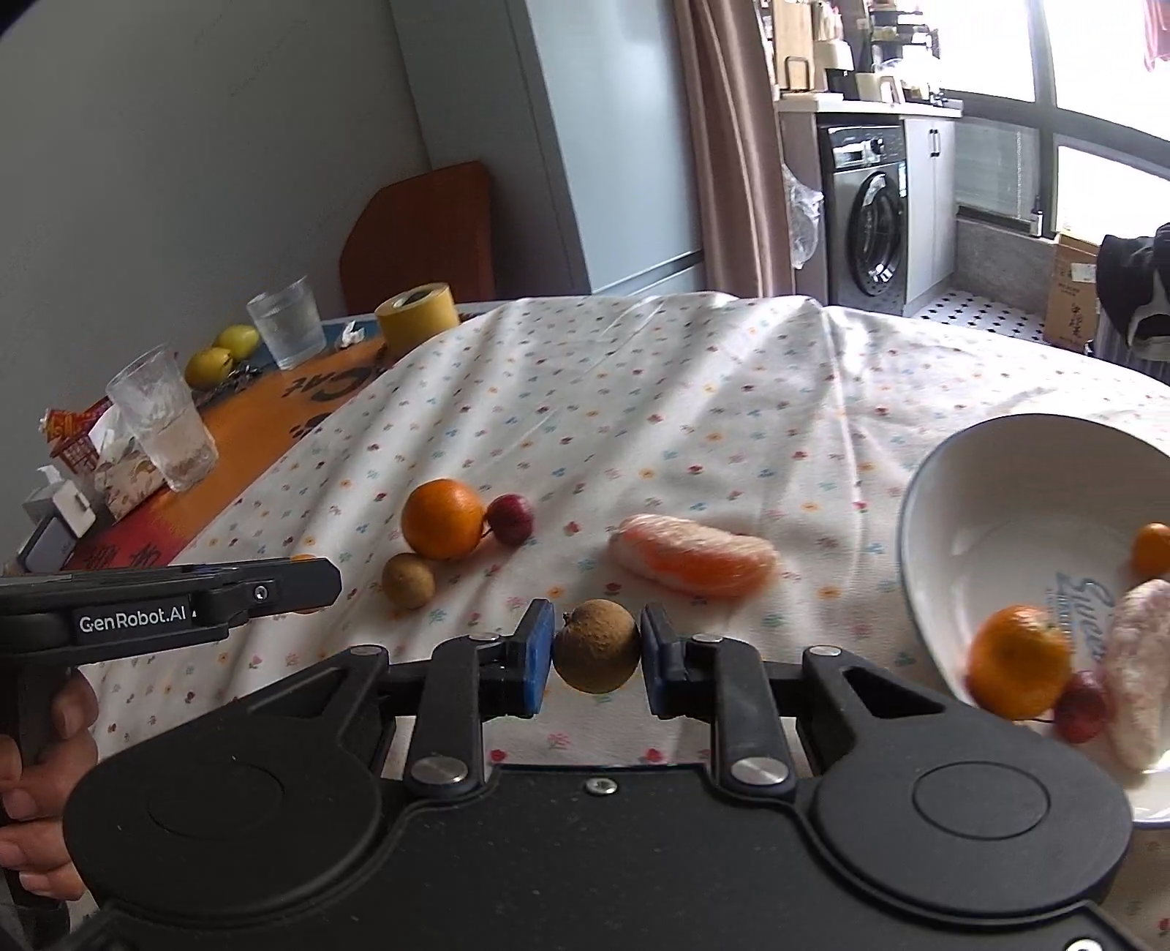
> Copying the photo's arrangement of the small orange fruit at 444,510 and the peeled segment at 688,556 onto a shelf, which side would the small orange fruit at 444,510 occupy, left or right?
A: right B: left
B: left
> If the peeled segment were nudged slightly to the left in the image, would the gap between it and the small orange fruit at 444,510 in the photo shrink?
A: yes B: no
A: yes
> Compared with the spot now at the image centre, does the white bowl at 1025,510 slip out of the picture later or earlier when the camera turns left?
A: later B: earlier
B: earlier
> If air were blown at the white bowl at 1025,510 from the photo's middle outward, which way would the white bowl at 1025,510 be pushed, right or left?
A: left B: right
B: right
